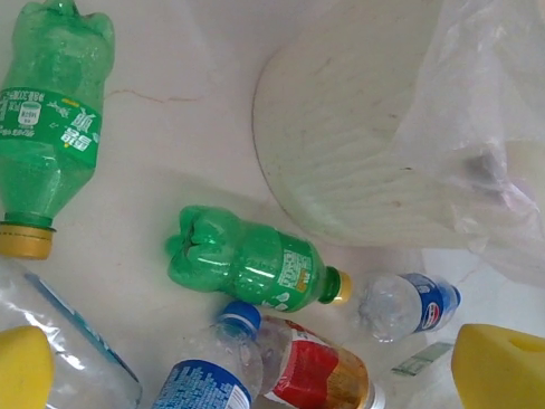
**Which of pixel (297, 381) and pixel (38, 406) is the camera farther from?**
pixel (297, 381)

**Between pixel (539, 278) and pixel (47, 382), what's the distance? Use m. A rough figure will do. Leave out the unit.**
0.25

**depth of pixel (174, 321)
Use m. A rough figure will do. Leave out the unit.**
0.33

**Camera-to-pixel (44, 377) range? Use m. A rough figure will do. Leave out the unit.**
0.09

**Which object lies further away from the lens, pixel (313, 45) or pixel (47, 382)?**
pixel (313, 45)

**Along the viewing direction, how far away is pixel (539, 278)? Use m. A rough figure will do. Leave out the unit.**
0.25

**Quick check: how far is pixel (174, 321) from pixel (313, 45)? Use m. A rough figure will do. Leave out the unit.**
0.23

